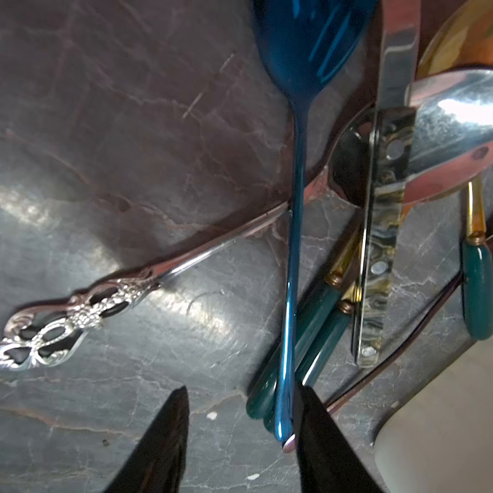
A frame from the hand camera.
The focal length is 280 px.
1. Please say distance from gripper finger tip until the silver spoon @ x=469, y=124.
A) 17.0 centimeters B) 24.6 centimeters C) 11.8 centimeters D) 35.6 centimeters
C
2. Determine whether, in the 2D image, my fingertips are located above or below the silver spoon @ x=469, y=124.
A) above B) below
B
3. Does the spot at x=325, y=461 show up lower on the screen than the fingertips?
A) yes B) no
A
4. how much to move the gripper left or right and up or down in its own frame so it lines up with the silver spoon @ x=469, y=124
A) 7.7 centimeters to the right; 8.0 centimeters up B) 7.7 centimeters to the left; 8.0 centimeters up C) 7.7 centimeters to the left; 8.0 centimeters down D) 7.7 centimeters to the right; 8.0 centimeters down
A
